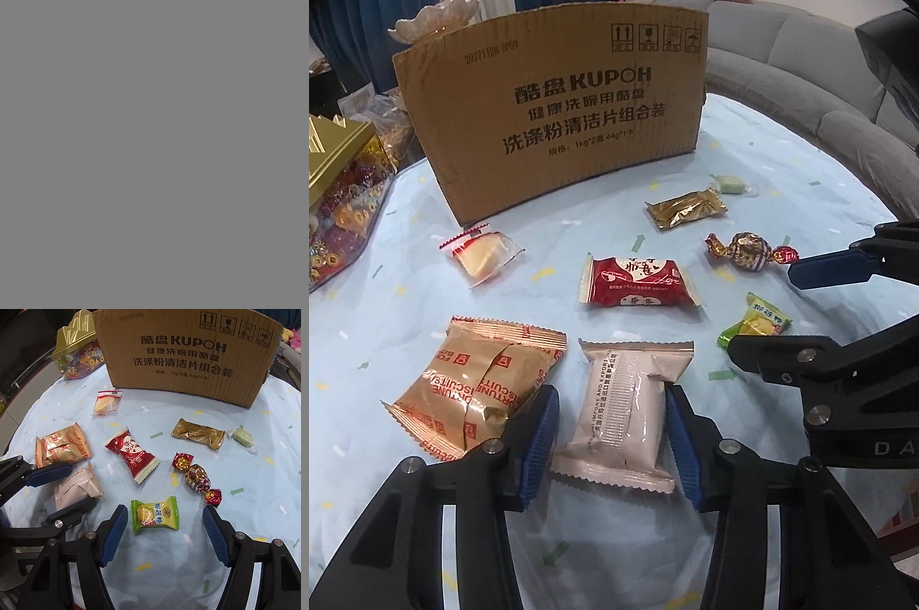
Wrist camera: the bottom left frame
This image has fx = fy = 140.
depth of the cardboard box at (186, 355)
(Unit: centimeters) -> 14.0 centimeters
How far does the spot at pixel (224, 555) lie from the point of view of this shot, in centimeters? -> 6.0 centimeters
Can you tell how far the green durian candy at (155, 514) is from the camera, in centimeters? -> 11.4 centimeters
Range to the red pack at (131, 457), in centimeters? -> 14.0 centimeters
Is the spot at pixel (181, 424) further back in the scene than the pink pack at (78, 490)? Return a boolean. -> true
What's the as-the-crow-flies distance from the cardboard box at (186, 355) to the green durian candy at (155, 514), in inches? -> 7.2 inches
